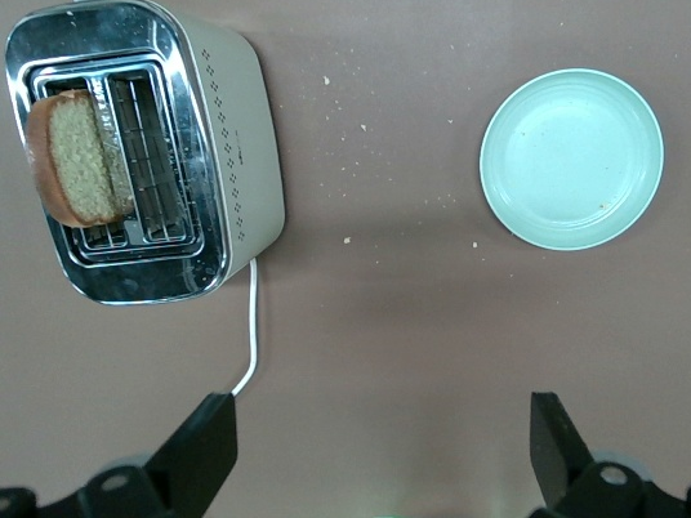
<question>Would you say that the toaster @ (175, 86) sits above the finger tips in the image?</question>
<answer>Yes.</answer>
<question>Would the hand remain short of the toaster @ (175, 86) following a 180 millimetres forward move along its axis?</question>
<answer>Yes</answer>
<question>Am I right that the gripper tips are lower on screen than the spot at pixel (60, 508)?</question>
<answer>No.</answer>
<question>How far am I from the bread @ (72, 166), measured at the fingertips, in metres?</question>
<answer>It's 0.338 metres.</answer>
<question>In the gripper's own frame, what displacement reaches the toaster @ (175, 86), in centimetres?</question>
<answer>The gripper should go 17.7 centimetres left, 14.1 centimetres up and 23.5 centimetres forward.</answer>
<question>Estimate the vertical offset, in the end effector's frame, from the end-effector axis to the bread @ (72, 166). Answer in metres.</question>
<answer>The gripper's vertical error to the bread @ (72, 166), expressed in its own frame, is 0.079 metres up.</answer>
